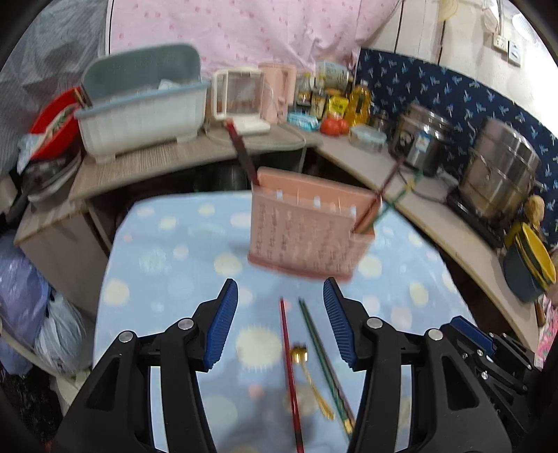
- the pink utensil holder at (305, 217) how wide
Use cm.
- 18 centimetres
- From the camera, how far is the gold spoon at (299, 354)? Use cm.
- 24 centimetres
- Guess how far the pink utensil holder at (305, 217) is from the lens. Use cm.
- 27 centimetres
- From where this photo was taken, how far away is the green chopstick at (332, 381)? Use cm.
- 22 centimetres
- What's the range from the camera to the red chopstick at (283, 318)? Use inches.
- 11 inches
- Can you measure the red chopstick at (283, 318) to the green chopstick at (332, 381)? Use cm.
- 12 centimetres
